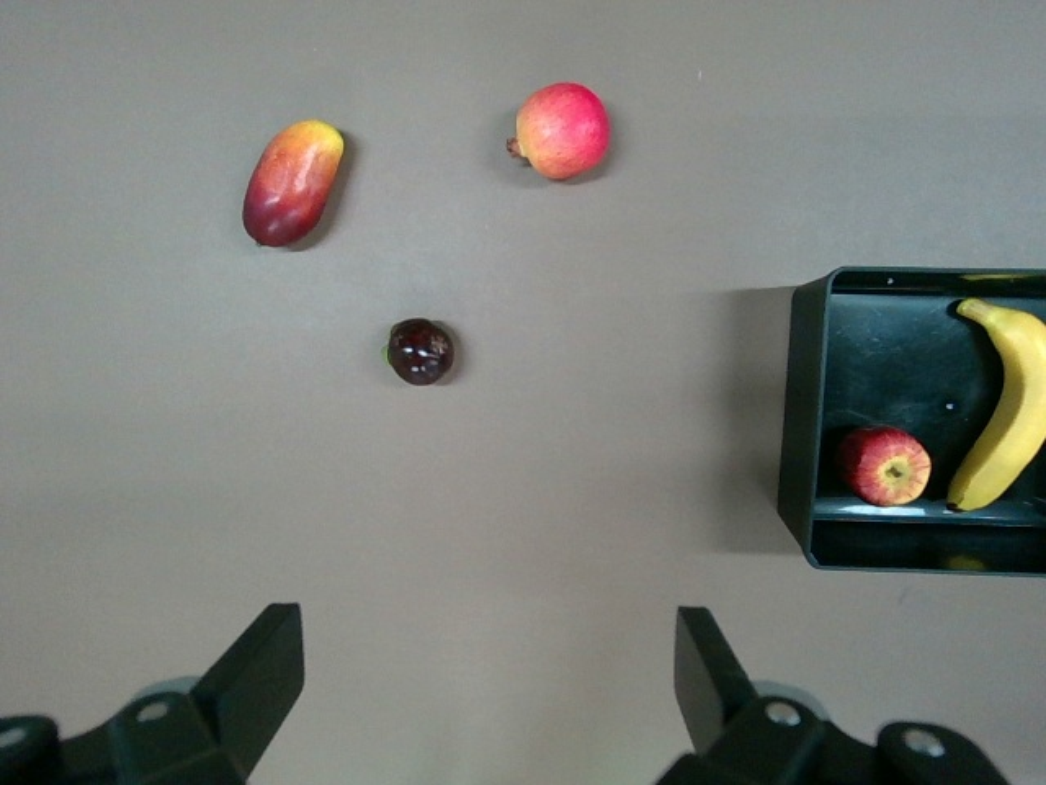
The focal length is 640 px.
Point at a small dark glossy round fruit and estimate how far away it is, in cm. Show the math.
Position in the image: (419, 352)
Edge pixels: (394, 326), (444, 375)
Apparent size = √((444 − 394)² + (375 − 326)²) = 70 px
Real size ≈ 6.2 cm
Distance = focal length × real size ÷ apparent size = 640 × 6.2 ÷ 70 = 56.7 cm
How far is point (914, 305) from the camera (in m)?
0.576
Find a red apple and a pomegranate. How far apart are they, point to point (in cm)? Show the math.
Red apple: pixel (885, 465), depth ≈ 53.3 cm
Pomegranate: pixel (561, 123), depth ≈ 50.9 cm
Offset in the image plane ≈ 39.2 cm
Depth offset = 53.3 − 50.9 = 2.4 cm
Distance = √(offset in the image plane² + depth offset²) = √(39.2² + 2.4²) = 39.3 cm
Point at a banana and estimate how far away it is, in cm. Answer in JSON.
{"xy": [1010, 437], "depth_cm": 55.0}
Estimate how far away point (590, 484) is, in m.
0.618
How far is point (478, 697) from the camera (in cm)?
65.7
